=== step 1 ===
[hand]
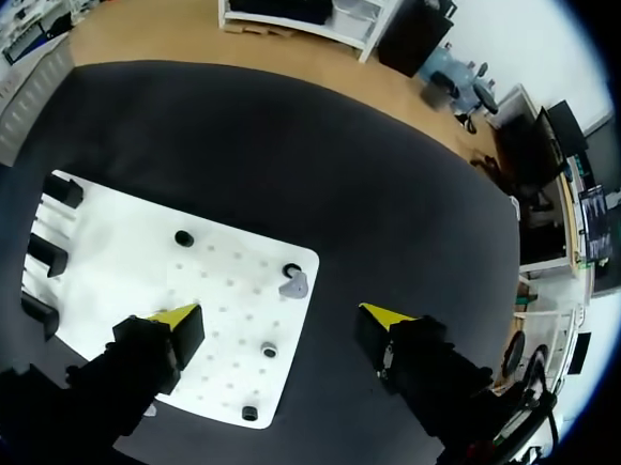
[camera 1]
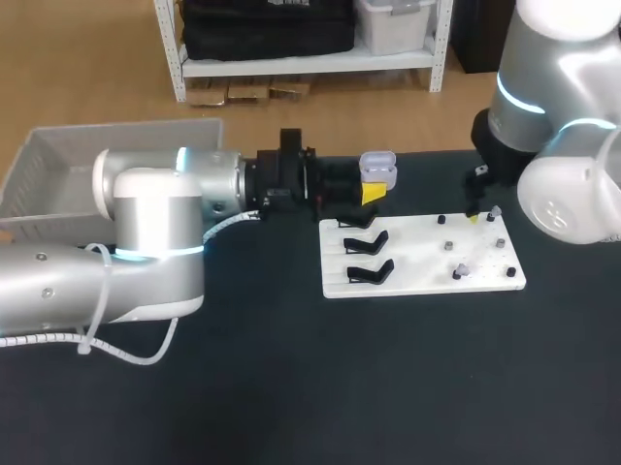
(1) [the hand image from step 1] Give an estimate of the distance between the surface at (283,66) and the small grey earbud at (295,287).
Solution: 149.4 cm
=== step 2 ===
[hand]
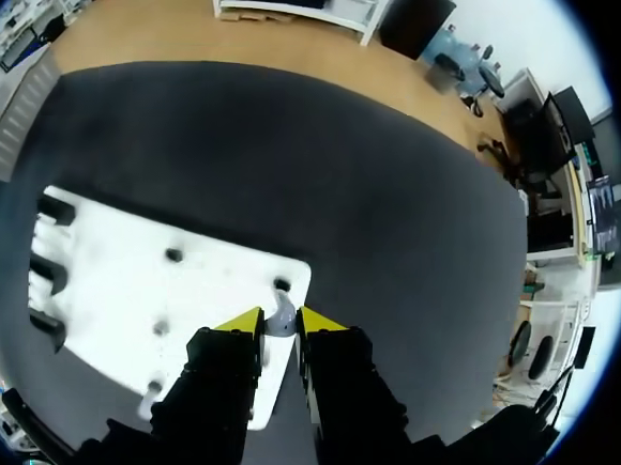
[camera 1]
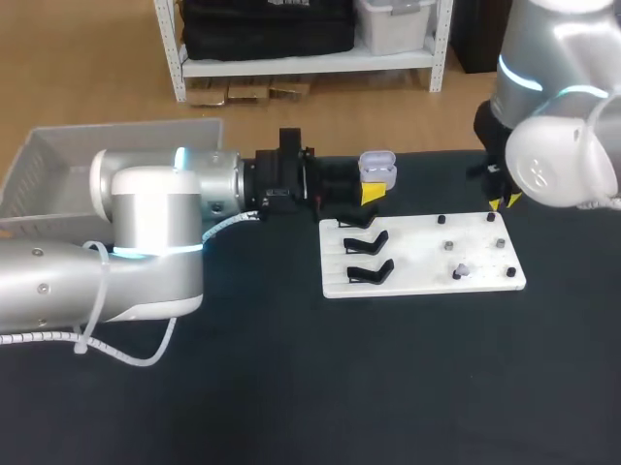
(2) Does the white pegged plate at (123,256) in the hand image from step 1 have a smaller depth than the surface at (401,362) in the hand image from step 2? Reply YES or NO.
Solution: YES
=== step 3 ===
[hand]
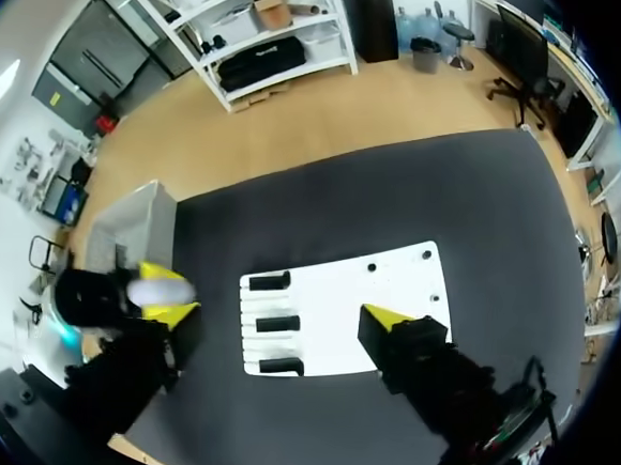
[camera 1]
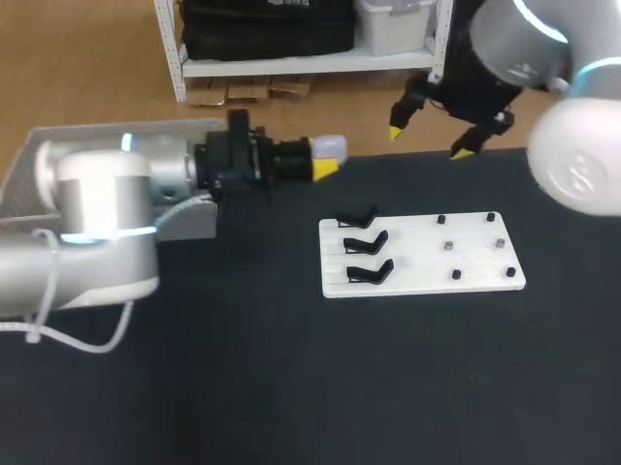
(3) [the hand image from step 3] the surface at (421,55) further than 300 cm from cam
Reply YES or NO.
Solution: NO
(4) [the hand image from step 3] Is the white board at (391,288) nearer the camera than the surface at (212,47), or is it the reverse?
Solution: The white board at (391,288)
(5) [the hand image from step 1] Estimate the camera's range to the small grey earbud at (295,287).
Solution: 13.0 cm
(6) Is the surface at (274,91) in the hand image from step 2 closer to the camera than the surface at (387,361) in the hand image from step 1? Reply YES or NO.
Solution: NO
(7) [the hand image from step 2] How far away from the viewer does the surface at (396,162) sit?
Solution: 20.2 cm
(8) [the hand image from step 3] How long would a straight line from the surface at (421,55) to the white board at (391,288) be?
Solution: 190.1 cm
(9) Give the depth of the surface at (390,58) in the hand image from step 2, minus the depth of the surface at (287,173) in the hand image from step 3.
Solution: 85.3 cm
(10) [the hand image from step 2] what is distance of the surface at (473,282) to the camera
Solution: 21.1 cm
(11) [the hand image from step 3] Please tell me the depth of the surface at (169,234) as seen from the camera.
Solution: 40.5 cm
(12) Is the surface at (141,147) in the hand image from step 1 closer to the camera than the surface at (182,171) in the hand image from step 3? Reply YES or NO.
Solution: YES
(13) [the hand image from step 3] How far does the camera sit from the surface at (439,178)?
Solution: 32.0 cm
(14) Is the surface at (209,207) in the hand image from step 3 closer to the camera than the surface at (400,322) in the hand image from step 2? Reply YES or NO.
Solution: NO
